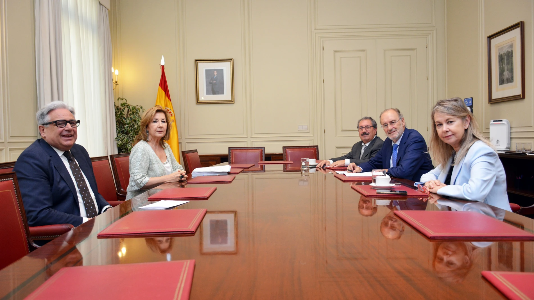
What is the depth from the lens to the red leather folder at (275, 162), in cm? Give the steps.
Edge pixels: (257, 162), (293, 162)
Actual size across the line of sight ≈ 40.1 cm
Size in the image = 293 - 257 = 36 px
Focal length ≈ 350 px
Depth = focal length × actual size / size in the image = 350 × 40.1 / 36 = 389.9 cm
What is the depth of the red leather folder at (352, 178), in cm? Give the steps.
Edge pixels: (334, 176), (371, 178)
Actual size across the line of sight ≈ 24.2 cm
Size in the image = √((371 - 334)² + (178 - 176)²) = 37 px
Depth = focal length × actual size / size in the image = 350 × 24.2 / 37 = 228.9 cm
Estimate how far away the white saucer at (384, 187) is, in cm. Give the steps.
Edge pixels: (369, 184), (395, 185)
Actual size across the line of sight ≈ 13.4 cm
Size in the image = √((395 - 369)² + (185 - 184)²) = 26 px
Depth = focal length × actual size / size in the image = 350 × 13.4 / 26 = 180.4 cm
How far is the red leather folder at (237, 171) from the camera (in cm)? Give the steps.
Edge pixels: (230, 170), (243, 170)
Actual size across the line of sight ≈ 11.4 cm
Size in the image = 243 - 230 = 13 px
Depth = focal length × actual size / size in the image = 350 × 11.4 / 13 = 306.9 cm
